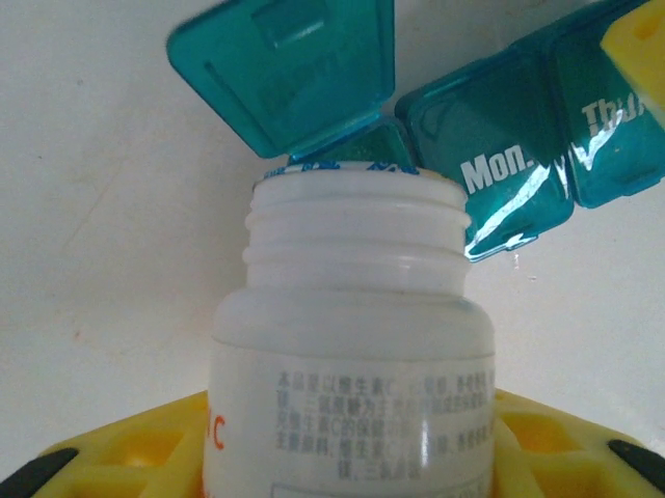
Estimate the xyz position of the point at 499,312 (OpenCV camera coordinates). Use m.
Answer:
(0.051, 0.020, 0.125)

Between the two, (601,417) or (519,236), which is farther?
(601,417)

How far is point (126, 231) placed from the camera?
0.348 feet

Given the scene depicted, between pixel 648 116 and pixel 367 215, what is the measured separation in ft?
0.222

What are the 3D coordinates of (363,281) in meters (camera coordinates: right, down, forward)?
(0.004, 0.005, 0.057)

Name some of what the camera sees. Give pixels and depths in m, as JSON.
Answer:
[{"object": "teal pill box", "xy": [509, 157], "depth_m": 0.083}, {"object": "uncapped white bottle", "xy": [348, 342], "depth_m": 0.053}]

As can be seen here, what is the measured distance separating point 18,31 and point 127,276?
60 millimetres

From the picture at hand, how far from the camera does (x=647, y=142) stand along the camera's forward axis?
0.084m

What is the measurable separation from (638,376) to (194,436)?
0.148m

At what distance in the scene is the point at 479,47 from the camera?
0.315ft

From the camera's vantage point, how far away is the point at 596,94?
79 mm

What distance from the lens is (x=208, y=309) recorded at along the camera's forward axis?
117 millimetres

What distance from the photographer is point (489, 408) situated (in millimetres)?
63

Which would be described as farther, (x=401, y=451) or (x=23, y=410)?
(x=23, y=410)

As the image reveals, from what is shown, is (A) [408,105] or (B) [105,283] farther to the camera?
(B) [105,283]

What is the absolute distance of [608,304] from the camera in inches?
5.03

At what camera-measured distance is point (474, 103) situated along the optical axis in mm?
80
